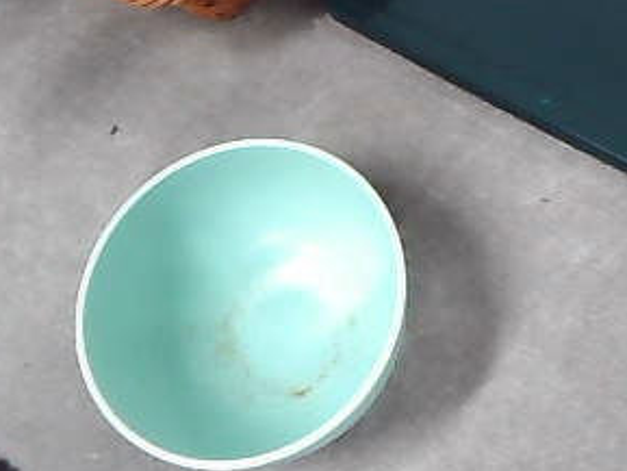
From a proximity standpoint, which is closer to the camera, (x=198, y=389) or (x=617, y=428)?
(x=617, y=428)

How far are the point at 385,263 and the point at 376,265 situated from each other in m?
0.016

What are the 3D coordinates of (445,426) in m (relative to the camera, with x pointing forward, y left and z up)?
(0.353, -0.048, -0.070)

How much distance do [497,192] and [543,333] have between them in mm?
61

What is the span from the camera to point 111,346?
348mm

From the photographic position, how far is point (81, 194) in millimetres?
442

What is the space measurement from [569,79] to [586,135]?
0.028 meters

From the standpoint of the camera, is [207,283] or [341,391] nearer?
[341,391]

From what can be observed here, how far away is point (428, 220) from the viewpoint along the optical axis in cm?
38.8

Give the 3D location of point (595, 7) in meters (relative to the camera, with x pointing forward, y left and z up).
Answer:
(0.397, -0.115, 0.093)

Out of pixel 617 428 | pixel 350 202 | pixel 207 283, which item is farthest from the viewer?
pixel 207 283

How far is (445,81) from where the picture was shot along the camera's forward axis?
1.343ft

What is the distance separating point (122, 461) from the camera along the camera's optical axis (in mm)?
385

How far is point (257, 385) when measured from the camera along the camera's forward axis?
37.7cm

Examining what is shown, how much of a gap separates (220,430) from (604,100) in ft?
0.635

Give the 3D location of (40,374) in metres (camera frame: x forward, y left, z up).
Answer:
(0.411, 0.114, -0.058)

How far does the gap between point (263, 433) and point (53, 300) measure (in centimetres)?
12.6

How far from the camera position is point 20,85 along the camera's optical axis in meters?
0.477

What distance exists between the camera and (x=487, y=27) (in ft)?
1.342

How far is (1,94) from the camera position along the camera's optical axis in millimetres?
478

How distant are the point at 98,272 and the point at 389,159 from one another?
0.128 metres

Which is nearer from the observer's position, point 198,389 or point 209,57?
point 198,389

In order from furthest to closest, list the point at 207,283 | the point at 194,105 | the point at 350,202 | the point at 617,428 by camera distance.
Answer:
the point at 194,105, the point at 207,283, the point at 350,202, the point at 617,428
